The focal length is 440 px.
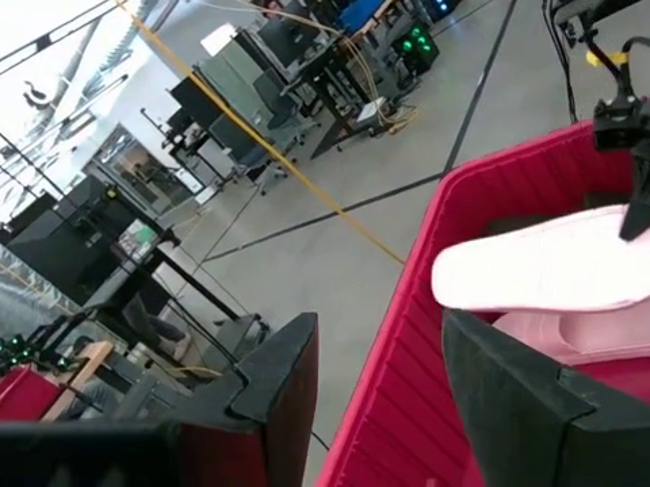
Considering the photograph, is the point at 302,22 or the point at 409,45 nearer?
the point at 302,22

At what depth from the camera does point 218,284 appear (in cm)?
438.5

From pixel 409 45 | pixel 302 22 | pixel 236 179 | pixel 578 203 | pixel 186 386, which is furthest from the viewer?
pixel 236 179

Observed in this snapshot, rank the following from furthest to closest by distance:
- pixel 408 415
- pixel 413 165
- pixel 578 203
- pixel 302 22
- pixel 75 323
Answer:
pixel 302 22 > pixel 413 165 > pixel 75 323 > pixel 578 203 > pixel 408 415

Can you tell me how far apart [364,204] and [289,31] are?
2079 millimetres

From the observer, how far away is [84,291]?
8.687 ft

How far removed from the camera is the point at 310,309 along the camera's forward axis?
294.0 centimetres

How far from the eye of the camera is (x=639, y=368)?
47.5 centimetres

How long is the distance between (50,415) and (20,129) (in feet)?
14.689

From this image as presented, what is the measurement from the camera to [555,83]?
9.538 ft

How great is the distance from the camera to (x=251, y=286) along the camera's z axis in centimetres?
385.9

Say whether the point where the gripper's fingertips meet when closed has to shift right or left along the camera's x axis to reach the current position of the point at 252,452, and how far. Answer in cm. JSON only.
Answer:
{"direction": "left", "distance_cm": 2.2}

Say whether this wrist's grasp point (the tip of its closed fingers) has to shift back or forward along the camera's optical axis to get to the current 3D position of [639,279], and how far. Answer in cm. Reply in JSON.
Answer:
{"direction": "forward", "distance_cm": 26.7}

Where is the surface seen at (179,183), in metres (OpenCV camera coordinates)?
(-1.967, -0.814, 5.990)

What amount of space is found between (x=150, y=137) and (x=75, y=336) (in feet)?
12.937

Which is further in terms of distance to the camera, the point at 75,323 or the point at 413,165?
the point at 413,165

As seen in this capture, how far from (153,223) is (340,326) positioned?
125.5cm

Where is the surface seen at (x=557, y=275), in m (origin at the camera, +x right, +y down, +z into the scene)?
(0.236, 0.032, 0.436)

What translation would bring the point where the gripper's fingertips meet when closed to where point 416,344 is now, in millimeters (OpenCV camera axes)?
(95, 99, 404)

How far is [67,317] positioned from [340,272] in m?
1.683

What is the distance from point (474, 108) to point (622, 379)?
10.966ft

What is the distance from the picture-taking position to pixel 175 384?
2.853m

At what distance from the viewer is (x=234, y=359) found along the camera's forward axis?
291.1cm

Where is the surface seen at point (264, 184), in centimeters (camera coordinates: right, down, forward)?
(-80.5, -78.8, 592.6)

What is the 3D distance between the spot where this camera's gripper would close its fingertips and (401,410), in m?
0.404

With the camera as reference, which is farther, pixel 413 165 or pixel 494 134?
pixel 413 165

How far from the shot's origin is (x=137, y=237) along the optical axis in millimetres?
2589
